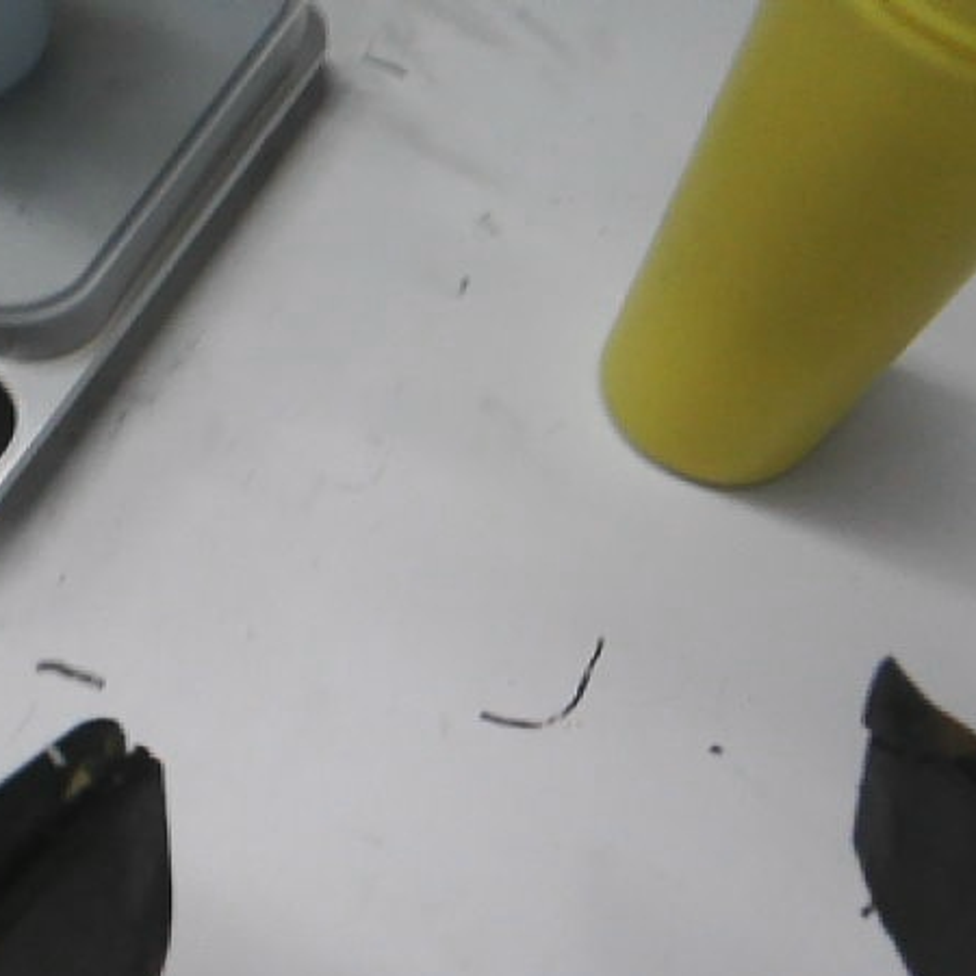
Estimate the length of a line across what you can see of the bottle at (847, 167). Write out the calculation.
Real span: about 5.9 cm
Edge pixels: (734, 64), (968, 277)
Span in pixels = sqrt((968 - 734)^2 + (277 - 64)^2) = 316 px
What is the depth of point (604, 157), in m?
0.336
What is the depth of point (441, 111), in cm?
33.3
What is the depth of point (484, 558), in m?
0.268
